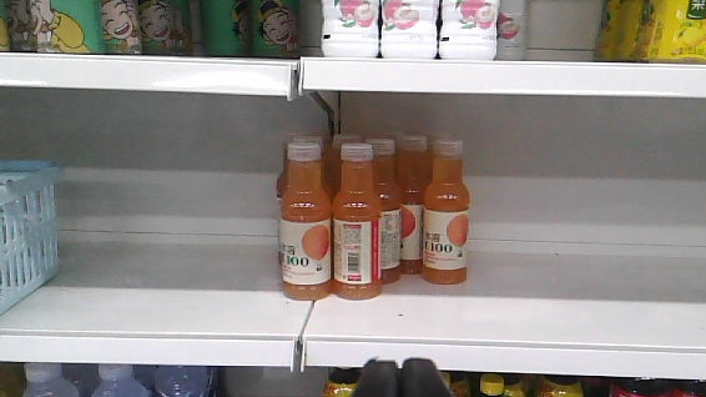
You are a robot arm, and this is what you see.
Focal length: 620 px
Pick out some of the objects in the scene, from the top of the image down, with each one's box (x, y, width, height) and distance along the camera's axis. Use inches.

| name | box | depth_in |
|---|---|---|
| orange juice bottle | [397, 135, 32, 140] | 34.0 |
| orange juice bottle | [367, 139, 35, 146] | 32.3 |
| orange juice bottle | [423, 140, 47, 145] | 32.6 |
| orange juice bottle | [279, 142, 53, 159] | 30.0 |
| orange juice bottle | [333, 144, 49, 156] | 30.1 |

